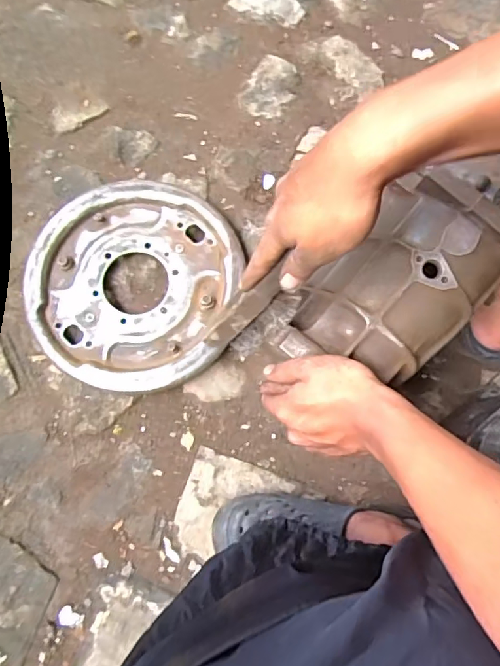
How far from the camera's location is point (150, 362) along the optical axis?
0.68m

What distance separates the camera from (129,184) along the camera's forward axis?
2.332ft

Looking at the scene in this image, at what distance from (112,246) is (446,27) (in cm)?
67.6

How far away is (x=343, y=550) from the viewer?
0.48 meters

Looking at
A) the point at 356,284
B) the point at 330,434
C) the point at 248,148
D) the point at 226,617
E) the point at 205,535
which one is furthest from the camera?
the point at 248,148

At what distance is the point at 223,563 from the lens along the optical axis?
0.41m

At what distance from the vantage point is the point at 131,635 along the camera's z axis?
0.60 m

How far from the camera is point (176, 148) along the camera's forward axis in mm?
796

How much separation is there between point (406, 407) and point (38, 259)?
53.3 centimetres

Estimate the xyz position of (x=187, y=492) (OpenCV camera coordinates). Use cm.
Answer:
(-8.1, 20.7, 65.4)

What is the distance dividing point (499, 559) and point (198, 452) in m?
0.46

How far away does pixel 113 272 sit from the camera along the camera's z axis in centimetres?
72.3

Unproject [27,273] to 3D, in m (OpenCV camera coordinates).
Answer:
(-0.301, -0.081, 0.684)

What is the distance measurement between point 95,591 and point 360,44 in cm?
91.7

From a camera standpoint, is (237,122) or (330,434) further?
(237,122)

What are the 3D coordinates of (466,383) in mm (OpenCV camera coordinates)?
(299, 69, 694)

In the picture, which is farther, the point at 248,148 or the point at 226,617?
the point at 248,148

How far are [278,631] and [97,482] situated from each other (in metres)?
0.46

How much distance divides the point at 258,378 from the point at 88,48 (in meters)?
0.62

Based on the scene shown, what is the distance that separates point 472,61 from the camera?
0.28 m

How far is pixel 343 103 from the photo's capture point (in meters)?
0.82

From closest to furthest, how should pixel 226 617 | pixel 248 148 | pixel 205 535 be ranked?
1. pixel 226 617
2. pixel 205 535
3. pixel 248 148

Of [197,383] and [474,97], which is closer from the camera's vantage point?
[474,97]
